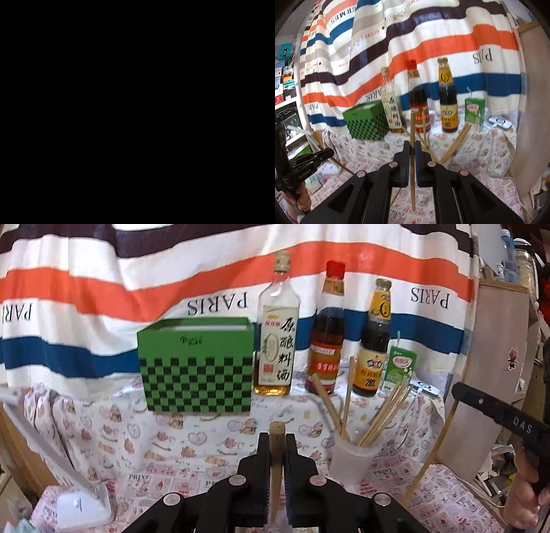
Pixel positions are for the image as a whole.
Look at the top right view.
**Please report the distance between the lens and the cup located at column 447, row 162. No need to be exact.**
278 millimeters

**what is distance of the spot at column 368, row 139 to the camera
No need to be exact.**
428 millimeters

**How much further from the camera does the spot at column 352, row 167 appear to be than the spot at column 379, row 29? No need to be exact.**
116 millimeters

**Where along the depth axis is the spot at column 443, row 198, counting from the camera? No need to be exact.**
45 millimeters

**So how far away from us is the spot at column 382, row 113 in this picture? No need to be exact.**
404 millimeters

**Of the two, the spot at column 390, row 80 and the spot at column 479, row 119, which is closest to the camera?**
the spot at column 479, row 119

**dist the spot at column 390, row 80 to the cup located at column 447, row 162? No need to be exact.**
330 millimeters

